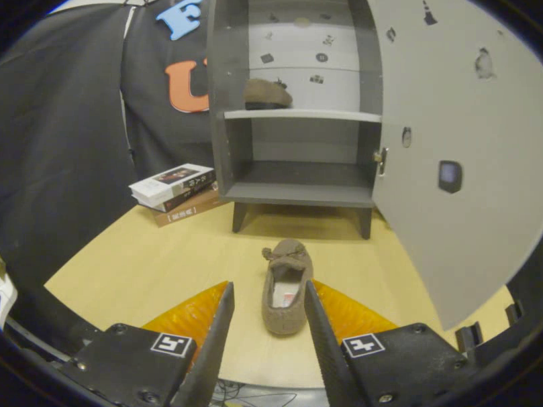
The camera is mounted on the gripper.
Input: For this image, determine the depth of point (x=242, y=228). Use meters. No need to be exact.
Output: 0.62 meters
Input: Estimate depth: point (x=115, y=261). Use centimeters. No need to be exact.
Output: 43 centimeters
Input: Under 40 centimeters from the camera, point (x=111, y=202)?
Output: no
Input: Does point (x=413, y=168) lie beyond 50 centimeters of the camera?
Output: no
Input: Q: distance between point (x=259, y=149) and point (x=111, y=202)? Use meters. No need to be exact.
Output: 0.76 meters
